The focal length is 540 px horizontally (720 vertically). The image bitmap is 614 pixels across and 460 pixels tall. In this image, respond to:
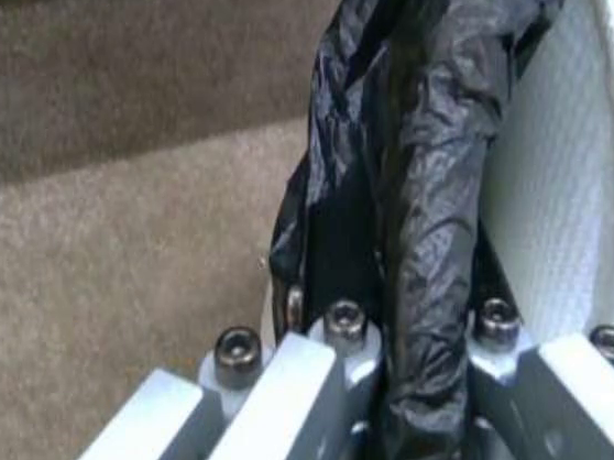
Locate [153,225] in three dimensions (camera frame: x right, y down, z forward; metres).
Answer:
(-0.118, -0.004, 0.424)

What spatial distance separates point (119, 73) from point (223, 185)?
11.5cm

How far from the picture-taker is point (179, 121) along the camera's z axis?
45.6 centimetres

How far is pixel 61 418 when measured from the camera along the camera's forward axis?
36.9 cm

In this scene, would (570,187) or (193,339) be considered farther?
(193,339)

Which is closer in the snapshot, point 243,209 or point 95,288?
point 95,288

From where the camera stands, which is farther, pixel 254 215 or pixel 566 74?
pixel 254 215

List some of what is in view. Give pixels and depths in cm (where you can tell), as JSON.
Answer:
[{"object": "trash bin", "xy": [579, 159], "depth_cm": 11.5}, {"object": "bag liner", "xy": [426, 124]}]

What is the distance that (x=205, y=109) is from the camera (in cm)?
46.6

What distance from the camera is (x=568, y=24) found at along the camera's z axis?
0.120 metres

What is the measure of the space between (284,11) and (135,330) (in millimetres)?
265

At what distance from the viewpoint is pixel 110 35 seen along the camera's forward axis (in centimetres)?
46.6

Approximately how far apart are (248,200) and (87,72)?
0.510 ft

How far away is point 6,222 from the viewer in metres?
0.399

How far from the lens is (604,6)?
0.355ft

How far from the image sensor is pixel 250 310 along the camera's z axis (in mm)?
422

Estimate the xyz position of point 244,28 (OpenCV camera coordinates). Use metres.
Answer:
(-0.058, -0.142, 0.501)

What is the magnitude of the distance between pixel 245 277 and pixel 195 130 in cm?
10.6
